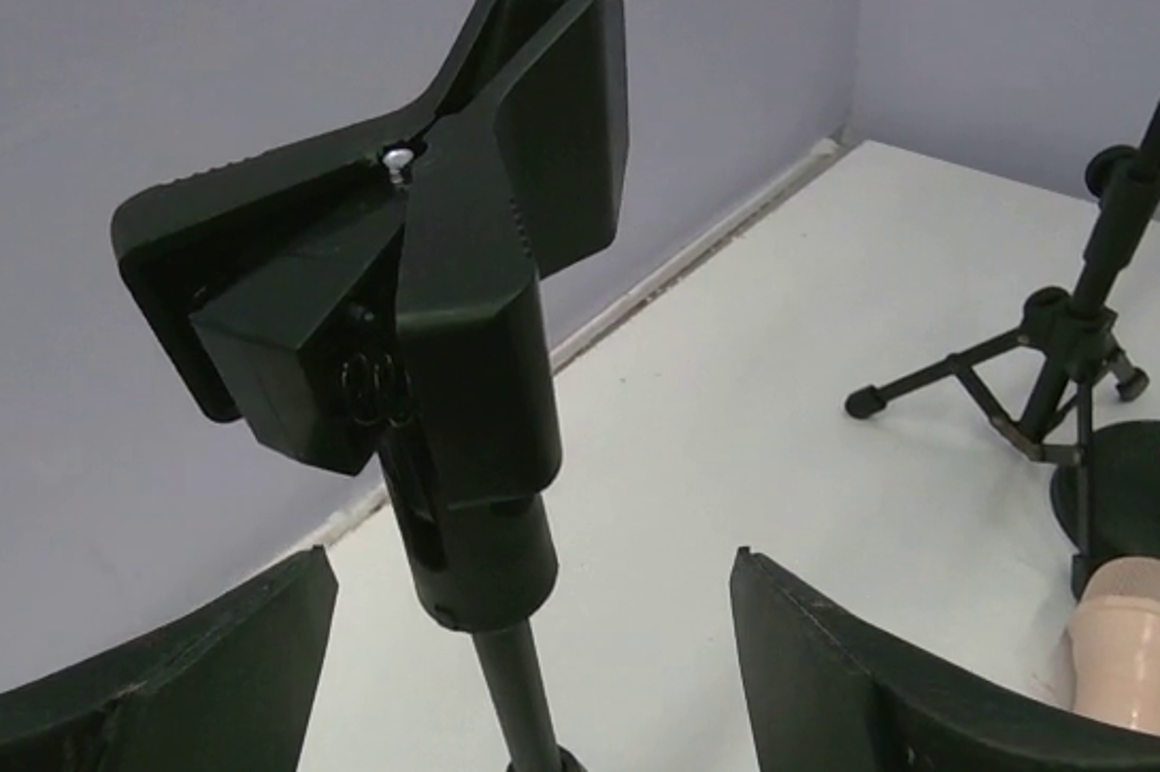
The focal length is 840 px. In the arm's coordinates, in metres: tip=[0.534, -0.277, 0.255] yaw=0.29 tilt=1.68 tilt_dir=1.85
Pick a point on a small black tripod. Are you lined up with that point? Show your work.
Small black tripod: pixel (1067, 324)
Going straight down, the gripper lands at: (529, 576)
Offset right in the image: about 0.220 m
Offset up in the image: about 0.221 m
Image right, in the arm's axes = (cos(yaw), sin(yaw)) = (cos(0.29), sin(0.29)) = (0.958, 0.286)
Image up, in the arm's axes = (-sin(yaw), cos(yaw)) = (-0.286, 0.958)
Move = offset right * image right + offset up * image up = 0.220 * (0.958, 0.286) + 0.221 * (-0.286, 0.958) = (0.148, 0.275) m
New position = tip + move = (0.534, -0.277) + (0.148, 0.275) = (0.682, -0.002) m
Length of the move = sqrt(0.148^2 + 0.275^2) = 0.312 m
Lined up (within 0.02 m)? 0.312 >= 0.02, so no
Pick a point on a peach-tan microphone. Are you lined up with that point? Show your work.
Peach-tan microphone: pixel (1139, 622)
Going straight down, the gripper lands at: (529, 576)
Offset right in the image: about 0.214 m
Offset up in the image: about 0.100 m (measured parallel to the ground, though from here the point appears below the landing spot)
Image right, in the arm's axes = (cos(yaw), sin(yaw)) = (cos(0.29), sin(0.29)) = (0.958, 0.286)
Image up, in the arm's axes = (-sin(yaw), cos(yaw)) = (-0.286, 0.958)
Move = offset right * image right + offset up * image up = 0.214 * (0.958, 0.286) + 0.100 * (-0.286, 0.958) = (0.176, 0.157) m
New position = tip + move = (0.534, -0.277) + (0.176, 0.157) = (0.710, -0.120) m
Length of the move = sqrt(0.176^2 + 0.157^2) = 0.236 m
Lined up (within 0.02 m)? 0.236 >= 0.02, so no
